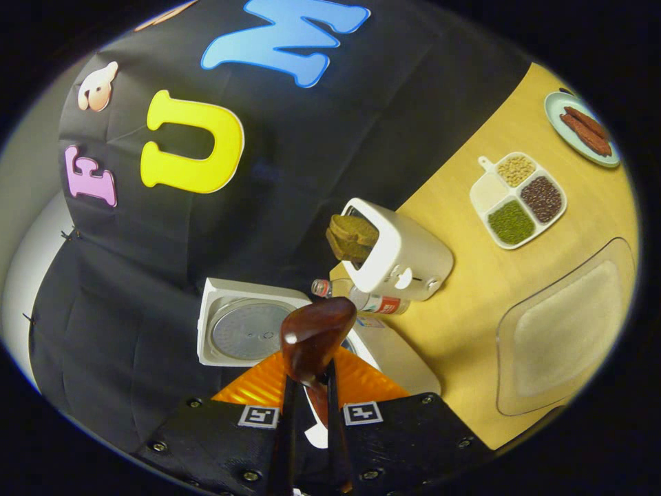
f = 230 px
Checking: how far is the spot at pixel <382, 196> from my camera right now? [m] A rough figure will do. 0.60 m
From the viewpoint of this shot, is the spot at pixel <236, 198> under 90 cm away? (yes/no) yes
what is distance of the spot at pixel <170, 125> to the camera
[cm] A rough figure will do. 36 cm
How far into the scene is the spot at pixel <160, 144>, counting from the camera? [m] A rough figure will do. 0.40 m
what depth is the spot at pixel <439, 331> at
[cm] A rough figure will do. 37 cm
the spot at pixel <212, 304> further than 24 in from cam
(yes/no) no
